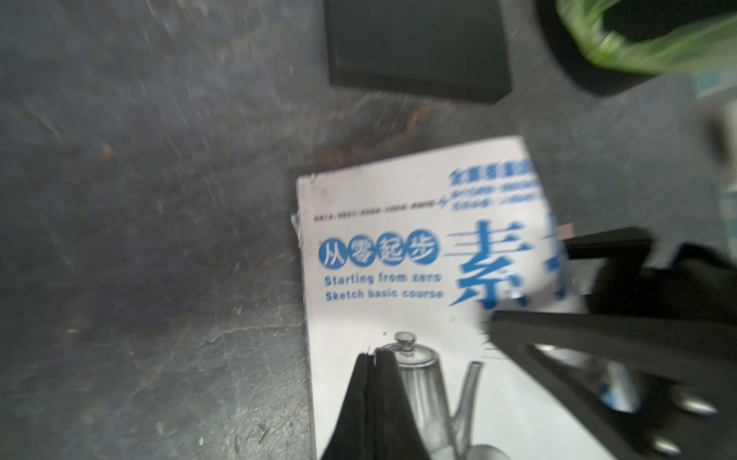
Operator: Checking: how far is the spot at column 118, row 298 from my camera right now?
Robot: Roughly 5.5 in.
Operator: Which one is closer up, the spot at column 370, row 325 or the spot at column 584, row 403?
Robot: The spot at column 584, row 403.
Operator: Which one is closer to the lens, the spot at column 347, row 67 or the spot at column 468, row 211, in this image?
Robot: The spot at column 468, row 211.
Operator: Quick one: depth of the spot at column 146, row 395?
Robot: Roughly 5.4 in.
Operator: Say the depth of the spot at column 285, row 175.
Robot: Roughly 6.9 in.
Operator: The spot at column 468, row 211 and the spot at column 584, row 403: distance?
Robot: Roughly 3.8 in.
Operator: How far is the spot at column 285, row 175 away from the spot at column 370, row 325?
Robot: Roughly 4.3 in.
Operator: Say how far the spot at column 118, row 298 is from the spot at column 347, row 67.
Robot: Roughly 7.4 in.
